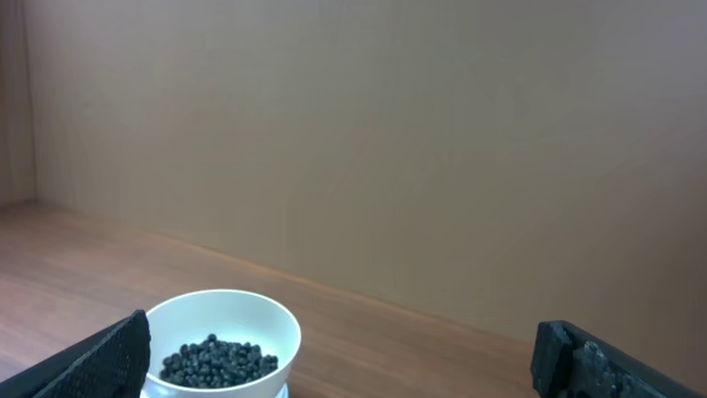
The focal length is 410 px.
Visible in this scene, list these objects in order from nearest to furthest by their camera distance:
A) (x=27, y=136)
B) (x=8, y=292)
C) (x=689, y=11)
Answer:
(x=689, y=11) → (x=8, y=292) → (x=27, y=136)

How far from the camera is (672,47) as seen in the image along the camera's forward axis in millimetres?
500

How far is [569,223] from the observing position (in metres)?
0.59

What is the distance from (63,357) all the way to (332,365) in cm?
51.5

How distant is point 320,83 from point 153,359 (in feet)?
1.50

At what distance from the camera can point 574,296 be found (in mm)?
611

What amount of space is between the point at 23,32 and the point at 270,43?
2.042ft

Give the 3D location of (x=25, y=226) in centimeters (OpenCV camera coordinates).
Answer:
(-66.4, 5.5, 81.4)

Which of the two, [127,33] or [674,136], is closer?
[674,136]

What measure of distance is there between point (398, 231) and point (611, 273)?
31.4 centimetres

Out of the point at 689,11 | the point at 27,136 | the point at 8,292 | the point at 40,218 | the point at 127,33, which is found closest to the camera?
the point at 689,11

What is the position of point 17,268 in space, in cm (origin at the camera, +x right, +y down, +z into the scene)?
(-55.3, 11.5, 66.1)

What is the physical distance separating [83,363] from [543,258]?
0.64 meters

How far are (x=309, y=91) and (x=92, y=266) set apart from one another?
0.48 m

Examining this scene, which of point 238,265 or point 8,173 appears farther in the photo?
point 8,173

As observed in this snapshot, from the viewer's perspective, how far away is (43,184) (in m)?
0.96

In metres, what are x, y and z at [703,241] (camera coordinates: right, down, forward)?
(0.461, 0.055, 0.539)

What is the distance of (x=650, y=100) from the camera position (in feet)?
1.71

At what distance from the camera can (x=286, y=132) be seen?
0.71m

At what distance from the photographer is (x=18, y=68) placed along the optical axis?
882 mm

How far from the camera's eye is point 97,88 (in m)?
0.83

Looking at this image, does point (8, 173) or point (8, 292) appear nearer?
point (8, 292)

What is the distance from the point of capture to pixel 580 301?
0.61 meters
